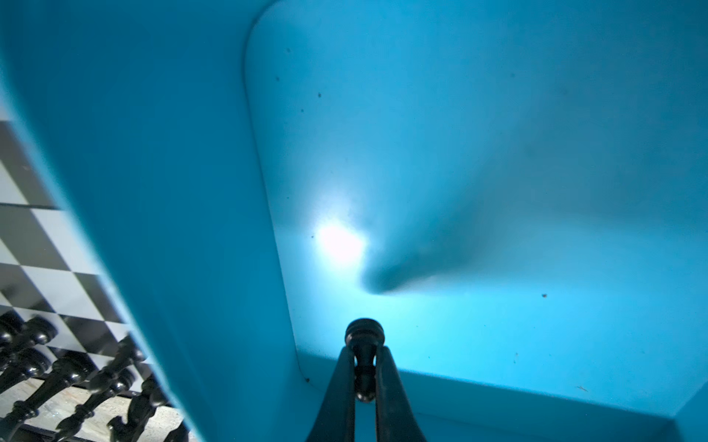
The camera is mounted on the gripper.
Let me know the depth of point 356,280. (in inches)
Looks like 4.4 in.

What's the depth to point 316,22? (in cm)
It's about 7.1 cm away.

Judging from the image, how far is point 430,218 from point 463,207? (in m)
Around 0.012 m.

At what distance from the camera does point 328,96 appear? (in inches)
3.1 in from the camera.

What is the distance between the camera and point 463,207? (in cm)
Looks like 8.9 cm.

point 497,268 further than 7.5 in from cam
No

